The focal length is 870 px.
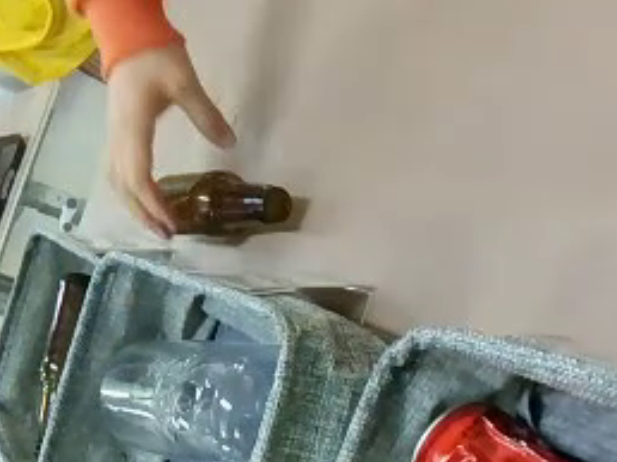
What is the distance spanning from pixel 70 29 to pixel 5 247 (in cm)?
71.3

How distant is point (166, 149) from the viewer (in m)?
0.91

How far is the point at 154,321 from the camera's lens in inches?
25.76

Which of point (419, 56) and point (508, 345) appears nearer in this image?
point (508, 345)

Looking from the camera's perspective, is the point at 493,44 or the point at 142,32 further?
the point at 142,32

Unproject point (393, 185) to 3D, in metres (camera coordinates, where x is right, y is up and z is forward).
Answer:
(0.053, 0.029, 0.540)

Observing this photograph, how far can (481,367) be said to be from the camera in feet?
1.15

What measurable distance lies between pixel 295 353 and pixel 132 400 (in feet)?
0.74

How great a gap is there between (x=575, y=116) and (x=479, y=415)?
17.4 centimetres

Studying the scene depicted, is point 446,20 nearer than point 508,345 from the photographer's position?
No

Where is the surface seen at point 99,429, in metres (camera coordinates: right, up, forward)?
(-0.160, -0.153, 0.643)

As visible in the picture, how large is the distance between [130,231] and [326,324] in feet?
1.74

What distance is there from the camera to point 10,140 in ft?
7.41

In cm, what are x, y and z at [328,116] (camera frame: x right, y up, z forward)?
(1.6, 8.5, 63.6)

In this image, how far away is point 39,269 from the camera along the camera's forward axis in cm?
89.8

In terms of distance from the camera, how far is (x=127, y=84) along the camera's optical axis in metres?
0.61

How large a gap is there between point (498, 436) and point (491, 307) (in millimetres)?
116

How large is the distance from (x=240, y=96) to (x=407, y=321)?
14.53 inches

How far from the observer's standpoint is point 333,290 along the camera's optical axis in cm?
53.1

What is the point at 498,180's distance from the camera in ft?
1.51

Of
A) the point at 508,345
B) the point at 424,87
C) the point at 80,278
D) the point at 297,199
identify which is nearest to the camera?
the point at 508,345

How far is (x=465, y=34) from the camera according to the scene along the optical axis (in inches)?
20.74

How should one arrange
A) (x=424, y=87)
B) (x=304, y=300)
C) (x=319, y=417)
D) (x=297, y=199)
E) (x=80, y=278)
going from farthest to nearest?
(x=80, y=278), (x=297, y=199), (x=424, y=87), (x=304, y=300), (x=319, y=417)
